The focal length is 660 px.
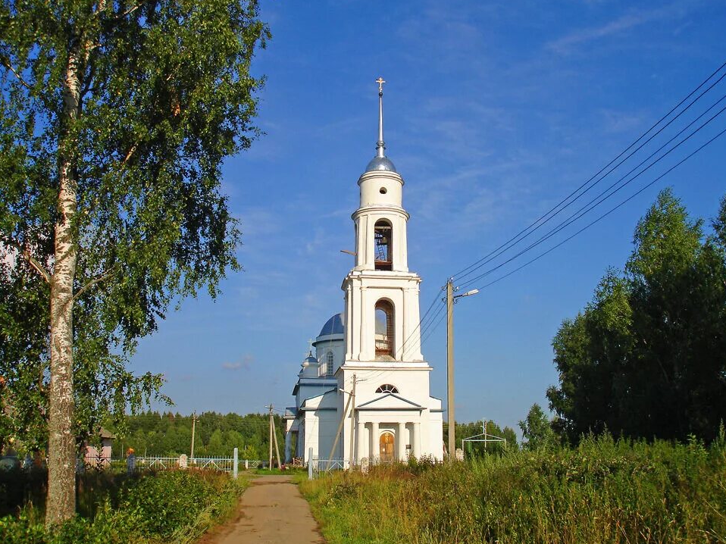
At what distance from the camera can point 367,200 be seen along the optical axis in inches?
1583

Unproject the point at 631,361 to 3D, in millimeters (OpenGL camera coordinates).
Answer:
(12573, -4201, -30967)

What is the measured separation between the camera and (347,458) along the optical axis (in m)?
38.1

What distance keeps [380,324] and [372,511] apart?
28.0 m

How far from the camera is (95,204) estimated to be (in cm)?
1067

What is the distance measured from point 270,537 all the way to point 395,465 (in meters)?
8.20

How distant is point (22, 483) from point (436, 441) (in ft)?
107

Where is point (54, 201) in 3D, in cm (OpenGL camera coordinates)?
(-502, 114, -1076)

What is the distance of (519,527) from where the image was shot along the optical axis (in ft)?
29.5

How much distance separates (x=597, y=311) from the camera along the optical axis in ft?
115

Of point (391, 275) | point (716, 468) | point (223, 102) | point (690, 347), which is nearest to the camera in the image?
point (716, 468)

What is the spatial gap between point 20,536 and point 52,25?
7562 millimetres

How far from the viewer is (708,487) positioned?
737 centimetres

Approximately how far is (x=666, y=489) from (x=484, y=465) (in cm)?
539

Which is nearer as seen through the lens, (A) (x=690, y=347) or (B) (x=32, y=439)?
(B) (x=32, y=439)

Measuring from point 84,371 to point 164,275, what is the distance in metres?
2.01

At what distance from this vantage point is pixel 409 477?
17.5 metres

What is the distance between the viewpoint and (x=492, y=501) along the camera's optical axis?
10.1 metres

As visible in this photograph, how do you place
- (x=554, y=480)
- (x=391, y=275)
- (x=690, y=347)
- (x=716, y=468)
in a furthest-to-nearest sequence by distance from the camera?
1. (x=391, y=275)
2. (x=690, y=347)
3. (x=554, y=480)
4. (x=716, y=468)

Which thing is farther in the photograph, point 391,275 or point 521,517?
point 391,275

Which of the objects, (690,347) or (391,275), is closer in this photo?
(690,347)

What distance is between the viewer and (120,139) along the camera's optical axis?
36.5ft

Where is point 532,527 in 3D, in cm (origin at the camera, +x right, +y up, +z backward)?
(225, -340, -880)
